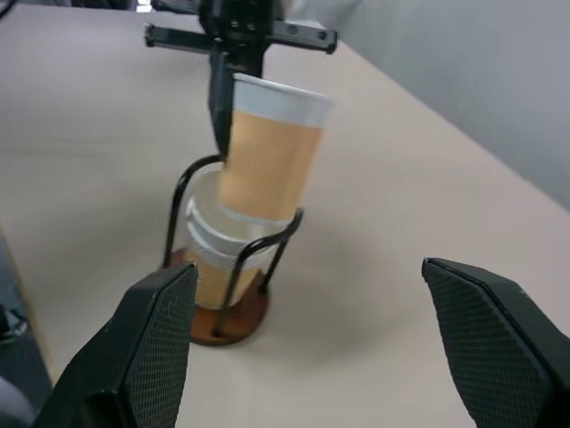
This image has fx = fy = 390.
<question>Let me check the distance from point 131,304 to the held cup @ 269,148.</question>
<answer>16.6cm</answer>
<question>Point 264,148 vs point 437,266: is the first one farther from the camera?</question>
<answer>Yes</answer>
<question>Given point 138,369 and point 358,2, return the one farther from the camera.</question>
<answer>Point 358,2</answer>
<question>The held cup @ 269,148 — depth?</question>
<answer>22.9cm</answer>
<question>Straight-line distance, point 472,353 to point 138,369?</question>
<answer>6.5cm</answer>
